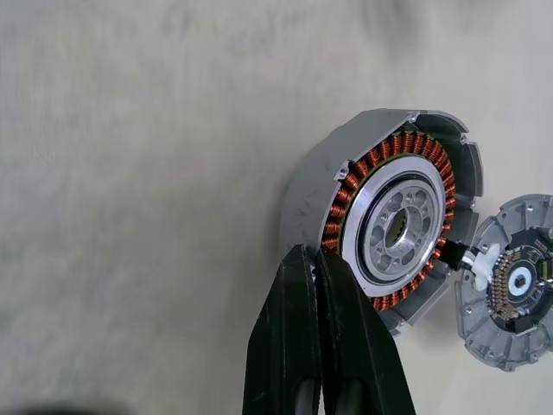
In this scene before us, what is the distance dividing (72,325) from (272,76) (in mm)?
112

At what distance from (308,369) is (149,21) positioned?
0.113 m

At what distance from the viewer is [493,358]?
0.154 metres

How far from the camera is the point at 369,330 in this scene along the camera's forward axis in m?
0.067

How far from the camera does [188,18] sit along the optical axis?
11.8 centimetres

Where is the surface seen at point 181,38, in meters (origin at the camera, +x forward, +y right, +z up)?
(0.117, -0.031, 0.058)

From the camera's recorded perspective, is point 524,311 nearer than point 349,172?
No

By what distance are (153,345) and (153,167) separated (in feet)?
0.202

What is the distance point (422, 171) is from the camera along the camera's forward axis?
0.384 ft

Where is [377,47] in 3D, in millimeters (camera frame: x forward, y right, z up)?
(162, 50, 76)

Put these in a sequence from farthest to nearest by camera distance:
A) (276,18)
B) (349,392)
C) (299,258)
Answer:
1. (276,18)
2. (299,258)
3. (349,392)

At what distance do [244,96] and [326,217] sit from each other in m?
0.061

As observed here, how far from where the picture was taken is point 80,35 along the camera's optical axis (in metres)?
0.102

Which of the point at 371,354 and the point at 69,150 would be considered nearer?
the point at 371,354

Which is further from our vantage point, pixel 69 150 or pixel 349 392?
pixel 69 150

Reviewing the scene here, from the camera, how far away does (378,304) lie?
0.128 metres

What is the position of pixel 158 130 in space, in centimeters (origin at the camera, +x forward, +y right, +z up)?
(11.6, -3.9, 2.6)

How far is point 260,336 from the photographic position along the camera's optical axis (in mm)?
68

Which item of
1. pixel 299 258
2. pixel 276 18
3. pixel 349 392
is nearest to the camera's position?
pixel 349 392

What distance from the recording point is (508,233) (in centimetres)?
14.7

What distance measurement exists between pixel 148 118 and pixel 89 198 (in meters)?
0.032

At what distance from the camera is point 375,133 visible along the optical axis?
0.346 ft

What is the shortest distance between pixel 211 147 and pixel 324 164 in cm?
4.3
